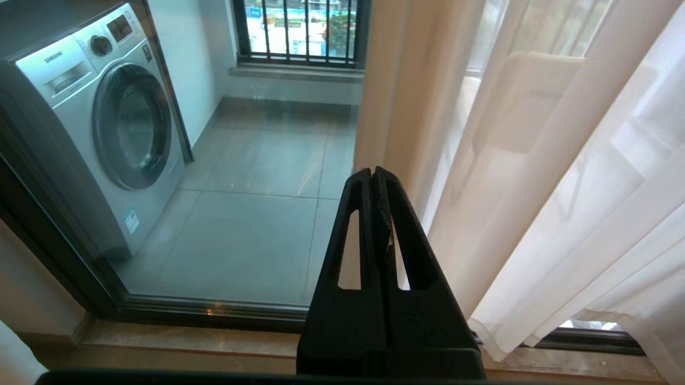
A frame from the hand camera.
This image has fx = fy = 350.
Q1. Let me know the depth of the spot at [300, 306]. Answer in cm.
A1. Approximately 113 centimeters.

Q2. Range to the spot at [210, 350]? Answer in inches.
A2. Around 40 inches.

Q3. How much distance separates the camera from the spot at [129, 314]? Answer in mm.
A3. Approximately 1029 millimeters.

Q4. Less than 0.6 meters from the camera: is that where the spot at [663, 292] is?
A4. no

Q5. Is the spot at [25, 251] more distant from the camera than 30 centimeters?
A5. yes

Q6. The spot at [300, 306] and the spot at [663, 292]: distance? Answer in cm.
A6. Around 115 centimeters.

